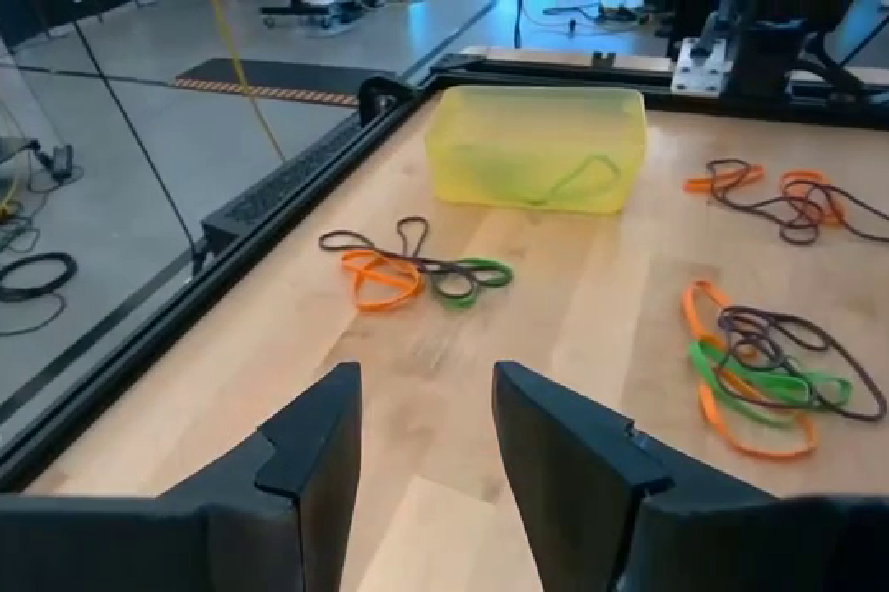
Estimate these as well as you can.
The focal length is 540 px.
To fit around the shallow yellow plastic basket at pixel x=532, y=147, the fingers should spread 17.7 centimeters.
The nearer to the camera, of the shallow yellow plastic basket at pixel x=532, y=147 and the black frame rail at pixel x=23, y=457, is the black frame rail.
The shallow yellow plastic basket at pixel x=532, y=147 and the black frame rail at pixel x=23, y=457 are 43.0 centimeters apart.
